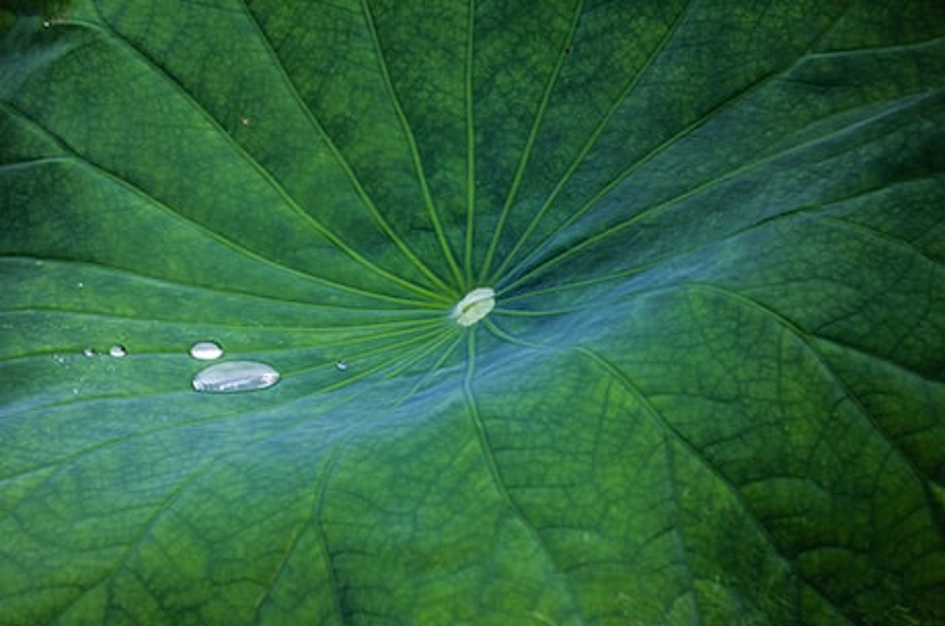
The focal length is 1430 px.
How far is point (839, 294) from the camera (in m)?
0.361
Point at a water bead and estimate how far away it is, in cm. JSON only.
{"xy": [235, 378], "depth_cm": 42.3}
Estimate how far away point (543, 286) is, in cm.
43.3
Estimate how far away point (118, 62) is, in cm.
45.8
